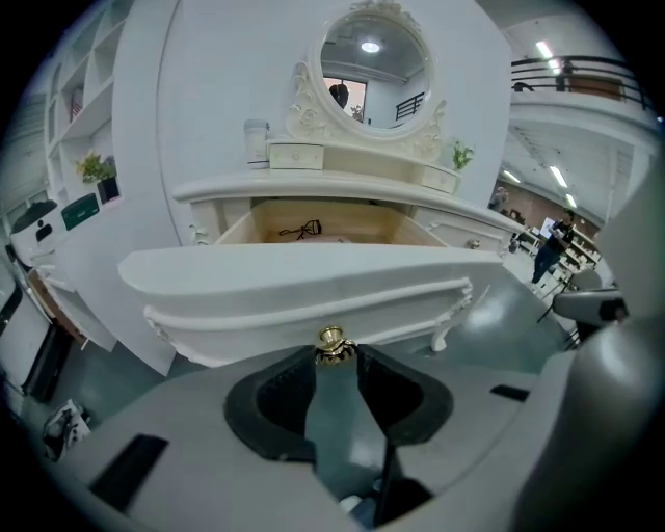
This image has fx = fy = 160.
Operator: The spot at pixel x=455, y=319 further away than the spot at pixel x=209, y=173?
1. Yes
2. No
Robot: 2
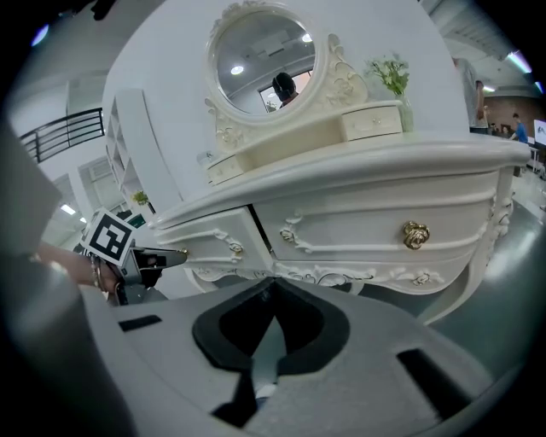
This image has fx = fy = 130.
Operator: The spot at pixel x=380, y=117 further away than the spot at pixel x=310, y=195?
1. Yes
2. No
Robot: 1
